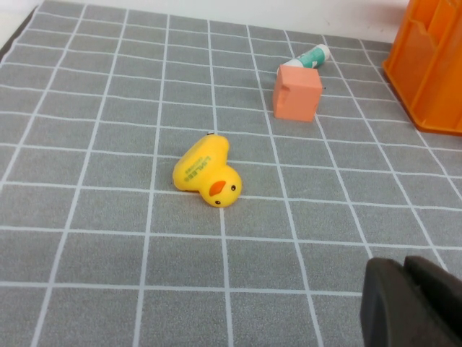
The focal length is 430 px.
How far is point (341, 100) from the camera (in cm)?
45.3
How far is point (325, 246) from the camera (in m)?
0.294
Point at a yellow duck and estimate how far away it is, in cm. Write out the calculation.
Location: (208, 174)
Edges: (184, 155), (242, 183)
Size in pixels = √((242 − 184)² + (183 − 155)²) = 64 px
Real size ≈ 4.6 cm
Depth = focal length × real size / size in pixels = 430 × 4.6 / 64 = 30.9 cm
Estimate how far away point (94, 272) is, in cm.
25.6
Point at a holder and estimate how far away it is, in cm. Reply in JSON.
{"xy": [433, 65], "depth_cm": 40.4}
